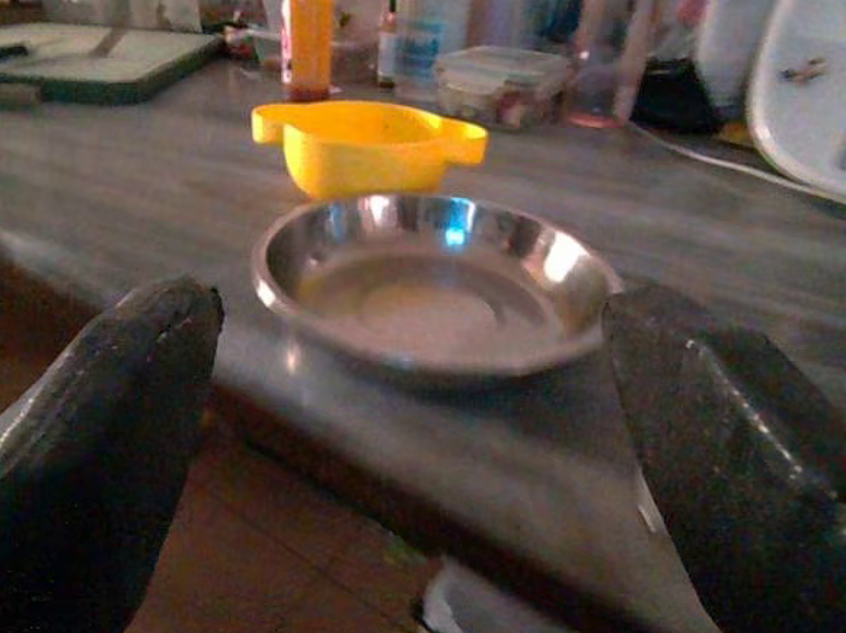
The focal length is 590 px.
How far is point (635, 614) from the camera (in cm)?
15.0
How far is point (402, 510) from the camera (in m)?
0.184
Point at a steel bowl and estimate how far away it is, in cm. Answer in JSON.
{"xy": [436, 290], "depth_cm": 28.2}
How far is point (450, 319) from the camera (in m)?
0.264
